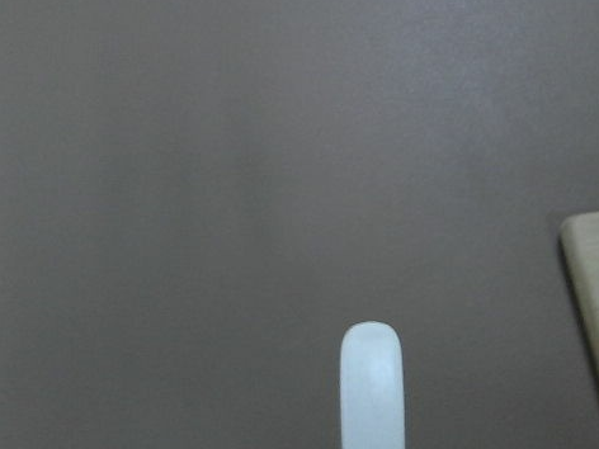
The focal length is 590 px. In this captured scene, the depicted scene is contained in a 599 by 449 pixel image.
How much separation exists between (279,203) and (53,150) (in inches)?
5.12

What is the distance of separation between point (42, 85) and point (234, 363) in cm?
19.3

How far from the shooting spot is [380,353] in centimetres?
16.0

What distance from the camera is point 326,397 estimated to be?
0.857 feet

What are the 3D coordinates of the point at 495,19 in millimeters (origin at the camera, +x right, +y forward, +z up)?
(102, 298, 107)

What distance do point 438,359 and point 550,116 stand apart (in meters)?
0.129

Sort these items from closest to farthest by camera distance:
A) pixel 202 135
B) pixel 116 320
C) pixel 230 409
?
pixel 230 409
pixel 116 320
pixel 202 135

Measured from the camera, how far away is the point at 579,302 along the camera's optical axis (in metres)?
0.246

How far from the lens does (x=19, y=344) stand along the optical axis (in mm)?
294

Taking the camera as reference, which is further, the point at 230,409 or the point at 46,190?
the point at 46,190

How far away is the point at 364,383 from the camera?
158 mm

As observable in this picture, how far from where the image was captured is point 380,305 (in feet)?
0.880

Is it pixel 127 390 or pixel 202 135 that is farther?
pixel 202 135

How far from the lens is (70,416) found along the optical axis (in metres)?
0.279

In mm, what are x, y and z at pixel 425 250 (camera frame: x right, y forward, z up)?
(59, 271, -12)

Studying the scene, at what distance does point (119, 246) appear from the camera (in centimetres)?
29.9

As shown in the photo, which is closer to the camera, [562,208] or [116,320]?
[562,208]

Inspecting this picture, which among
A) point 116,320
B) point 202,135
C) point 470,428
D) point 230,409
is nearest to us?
point 470,428

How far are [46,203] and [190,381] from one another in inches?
4.86

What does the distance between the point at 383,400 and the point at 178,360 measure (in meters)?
0.145

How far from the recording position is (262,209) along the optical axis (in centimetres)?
29.1

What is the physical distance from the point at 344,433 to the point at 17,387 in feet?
0.639

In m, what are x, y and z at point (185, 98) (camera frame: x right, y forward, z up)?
(-0.061, 0.317, 0.068)
